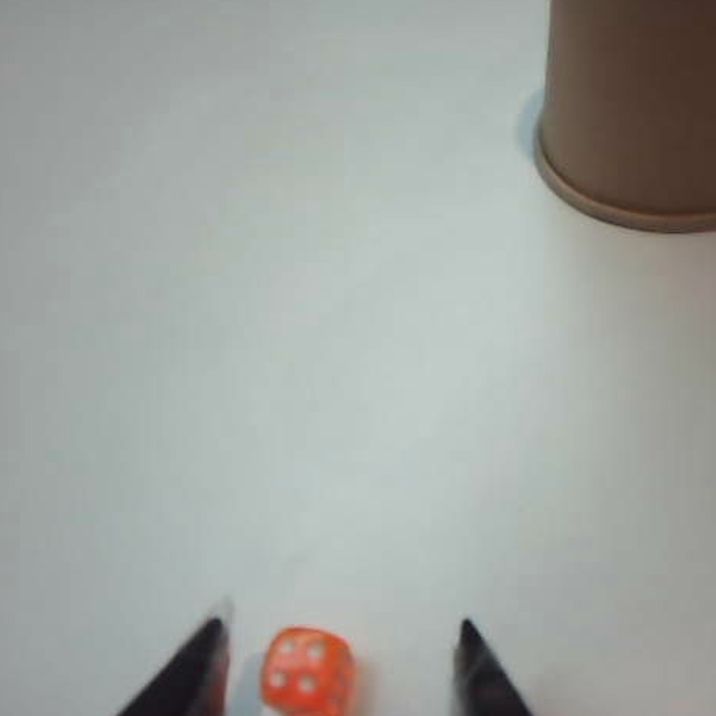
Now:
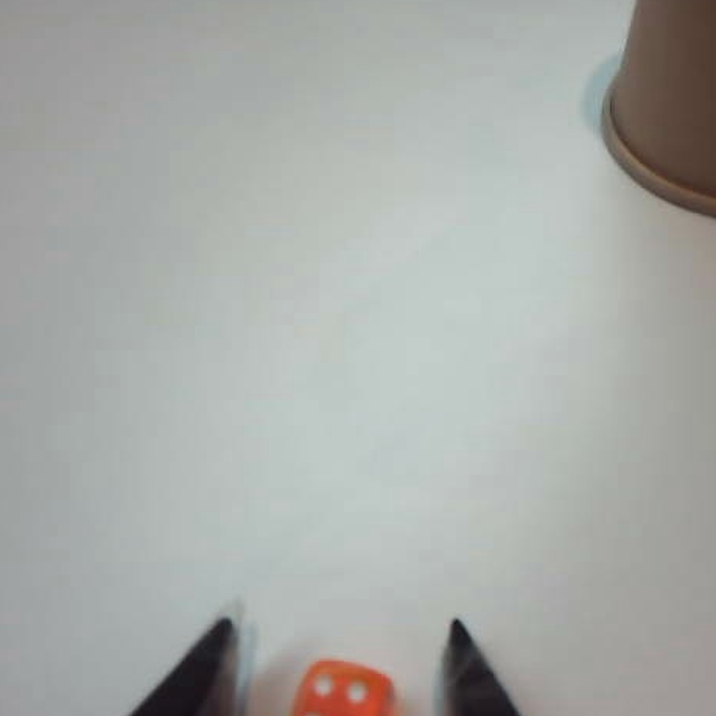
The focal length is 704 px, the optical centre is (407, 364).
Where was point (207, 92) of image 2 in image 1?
[184, 143]
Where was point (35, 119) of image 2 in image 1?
[30, 177]
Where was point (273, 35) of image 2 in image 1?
[242, 87]
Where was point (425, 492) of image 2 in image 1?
[379, 485]
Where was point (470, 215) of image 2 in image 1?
[419, 239]
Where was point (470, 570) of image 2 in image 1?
[418, 548]
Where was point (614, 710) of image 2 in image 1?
[539, 657]
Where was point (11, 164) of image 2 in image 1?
[10, 220]
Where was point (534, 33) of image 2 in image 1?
[476, 71]
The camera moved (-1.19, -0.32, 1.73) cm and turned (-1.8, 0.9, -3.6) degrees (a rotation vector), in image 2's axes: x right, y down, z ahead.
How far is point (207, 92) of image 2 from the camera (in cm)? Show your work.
Same point in image 1: (184, 143)
Lens distortion: small
Corrected for the turn = (184, 143) rotated by (1.8, -0.9, 3.6) degrees = (185, 103)
Parallax in x = 185 - 207 = -22 px
Pixels from centre = 185 - 407 = -222 px
Depth = (focal length * move right - pixels from centre * move ahead) / parallax = (704 * (-1.19) - (-222) * 1.73) / (-22) = (-837.76 - (-384.06)) / (-22) = -453.7 / (-22) = 20.6 cm
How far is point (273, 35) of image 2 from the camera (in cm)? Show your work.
Same point in image 1: (242, 87)
Lens distortion: small
Corrected for the turn = (242, 87) rotated by (1.8, -0.9, 3.6) degrees = (247, 50)
Parallax in x = 247 - 273 = -26 px
Pixels from centre = 247 - 407 = -160 px
Depth = (focal length * move right - pixels from centre * move ahead) / parallax = (704 * (-1.19) - (-160) * 1.73) / (-26) = (-837.76 - (-276.8)) / (-26) = -560.96 / (-26) = 21.6 cm
